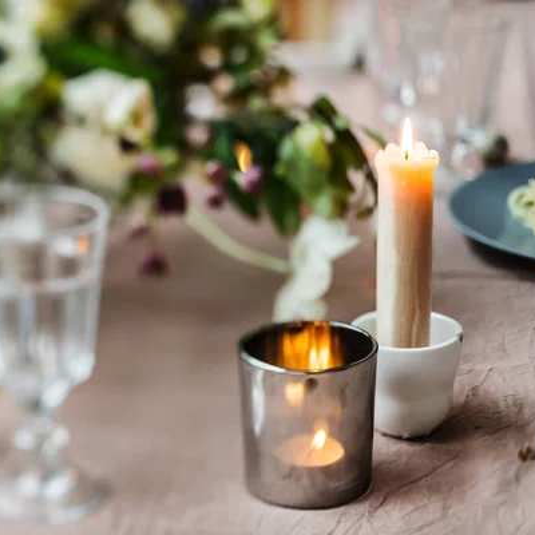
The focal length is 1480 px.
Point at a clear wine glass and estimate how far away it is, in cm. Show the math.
Pixel: (36, 328)
Edge pixels: (28, 189), (47, 520)
Size in the image = √((47 − 28)² + (520 − 189)²) = 332 px
Actual size ≈ 16.5 cm
Depth = focal length × actual size ÷ size in the image = 1480 × 16.5 ÷ 332 = 73.6 cm
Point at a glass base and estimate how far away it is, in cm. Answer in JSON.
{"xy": [44, 496], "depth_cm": 76.7}
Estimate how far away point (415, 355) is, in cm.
43.4
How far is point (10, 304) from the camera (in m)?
0.73
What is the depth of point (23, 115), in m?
0.70
